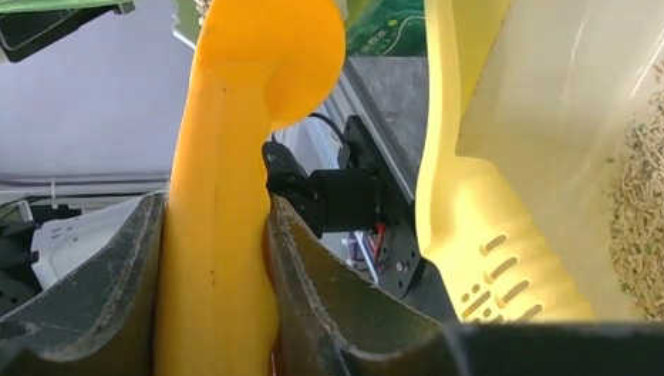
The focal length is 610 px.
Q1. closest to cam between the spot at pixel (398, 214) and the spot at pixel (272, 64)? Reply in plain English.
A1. Closer: the spot at pixel (272, 64)

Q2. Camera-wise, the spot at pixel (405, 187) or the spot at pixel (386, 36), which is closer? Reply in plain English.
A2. The spot at pixel (386, 36) is in front.

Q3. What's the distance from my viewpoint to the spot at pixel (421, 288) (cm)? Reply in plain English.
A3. It's about 55.8 centimetres away.

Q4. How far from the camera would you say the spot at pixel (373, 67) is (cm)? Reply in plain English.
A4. I'd estimate 63.7 centimetres.

